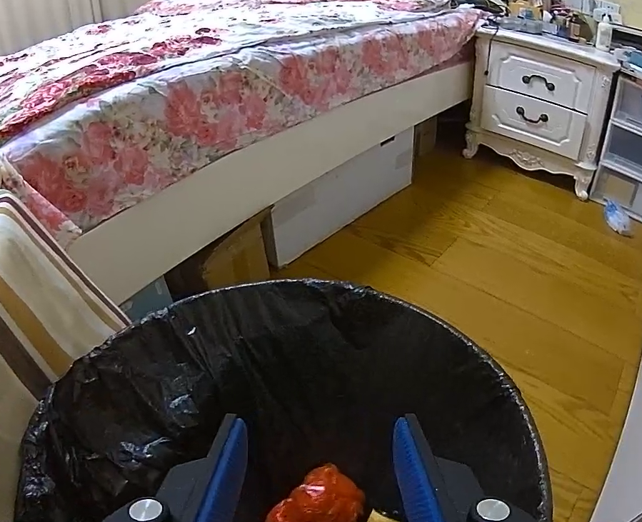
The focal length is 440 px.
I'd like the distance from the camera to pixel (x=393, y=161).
1394 mm

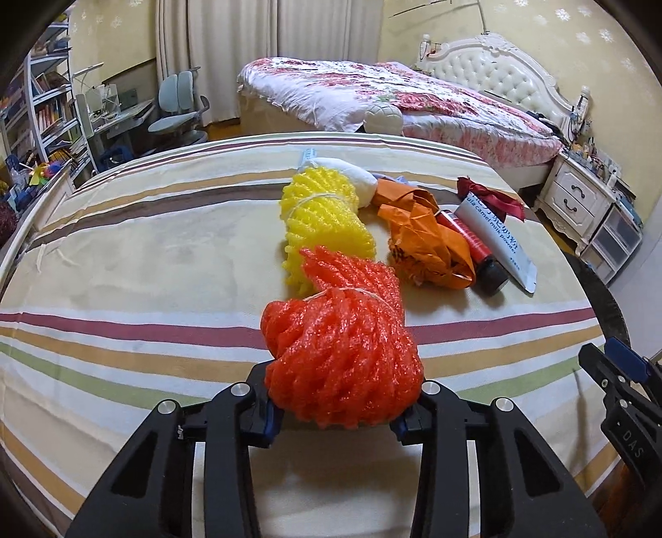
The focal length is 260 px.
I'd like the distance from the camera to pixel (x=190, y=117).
1537 mm

